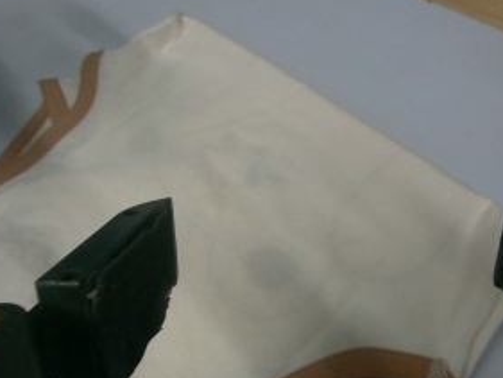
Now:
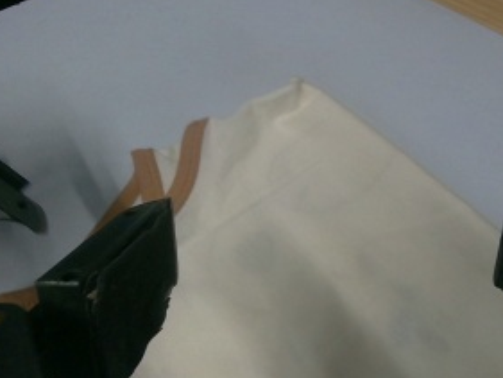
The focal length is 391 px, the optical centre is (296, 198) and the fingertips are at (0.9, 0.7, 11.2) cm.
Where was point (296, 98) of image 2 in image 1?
[179, 29]
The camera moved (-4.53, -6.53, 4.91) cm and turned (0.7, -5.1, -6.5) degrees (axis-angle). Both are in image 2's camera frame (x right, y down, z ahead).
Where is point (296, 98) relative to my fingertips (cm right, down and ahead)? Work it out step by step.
Match in image 1: (179, 29)
Lens distortion: small
With the camera's turn undone = (179, 29) rotated by (-0.7, 5.1, 6.5) degrees = (235, 28)
Parallax in y = 28 − 98 = -70 px
Pixels from centre = 28 − 198 = -170 px
Depth = (focal length × move down − pixels from centre × move ahead) ÷ parallax = (391 × (-6.53) − (-170) × 4.91) ÷ (-70) = (-2553.23 − (-834.7)) ÷ (-70) = -1718.53 ÷ (-70) = 24.6 cm
Right of the camera = (x − centre x) × depth ÷ focal length = (296 − 296) × 24.6 ÷ 391 = 0.0 cm
Down from the camera = (y − centre y) × depth ÷ focal length = (98 − 198) × 24.6 ÷ 391 = -6.3 cm
Offset = (right, down, depth) − fingertips = (0.0, -6.3, 24.6) − (0.9, 0.7, 11.2) = (-0.9, -7.0, 13.4) cm
Between the fingers? no
